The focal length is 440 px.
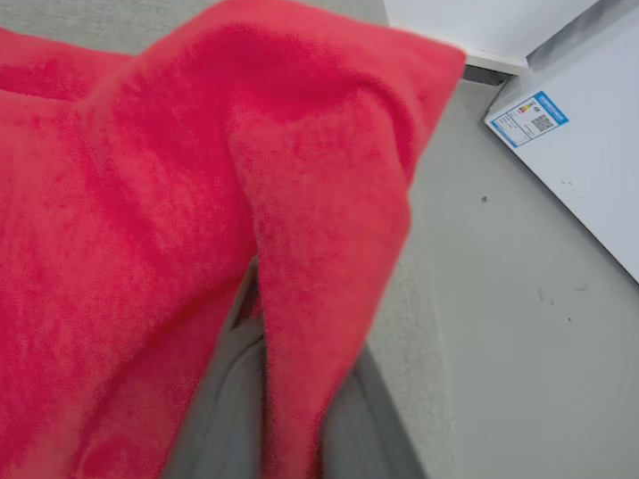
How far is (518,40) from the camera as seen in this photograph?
0.750m

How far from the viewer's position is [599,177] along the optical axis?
765 mm

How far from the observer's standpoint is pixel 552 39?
72.9cm

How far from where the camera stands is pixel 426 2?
2.162 ft

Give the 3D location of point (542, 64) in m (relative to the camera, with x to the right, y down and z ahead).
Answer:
(0.365, -0.289, 0.737)

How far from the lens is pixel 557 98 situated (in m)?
0.719

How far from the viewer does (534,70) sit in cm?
74.7

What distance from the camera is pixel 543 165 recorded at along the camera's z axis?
81.2 centimetres

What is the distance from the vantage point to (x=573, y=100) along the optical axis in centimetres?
70.6

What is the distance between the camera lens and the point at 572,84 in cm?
69.0
